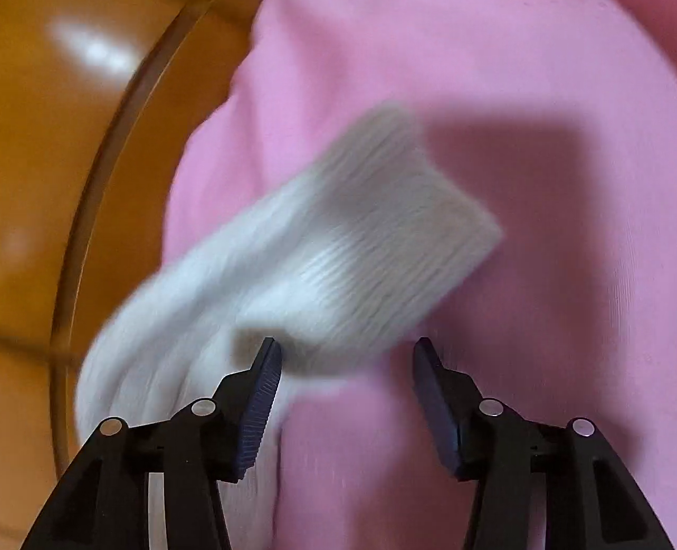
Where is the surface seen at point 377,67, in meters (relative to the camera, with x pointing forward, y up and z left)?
(0.134, 0.100, -0.018)

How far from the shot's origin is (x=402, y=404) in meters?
0.11

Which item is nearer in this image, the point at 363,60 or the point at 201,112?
the point at 363,60

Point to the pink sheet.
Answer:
[585, 178]

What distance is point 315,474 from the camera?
122 mm

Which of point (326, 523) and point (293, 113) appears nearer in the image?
point (326, 523)

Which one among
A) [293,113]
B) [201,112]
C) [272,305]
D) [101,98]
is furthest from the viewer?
[201,112]

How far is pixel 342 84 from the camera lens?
5.78 inches

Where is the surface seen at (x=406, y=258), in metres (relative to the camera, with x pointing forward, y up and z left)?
(0.106, 0.006, -0.023)

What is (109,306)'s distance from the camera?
253 mm

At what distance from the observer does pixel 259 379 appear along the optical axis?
92 mm

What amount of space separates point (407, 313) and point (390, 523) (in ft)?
0.27

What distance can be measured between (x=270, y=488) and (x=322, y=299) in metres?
0.10

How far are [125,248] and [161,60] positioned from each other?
17.9 cm

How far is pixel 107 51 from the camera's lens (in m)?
0.18

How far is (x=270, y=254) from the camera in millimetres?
132

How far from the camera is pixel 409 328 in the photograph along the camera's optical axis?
0.11m
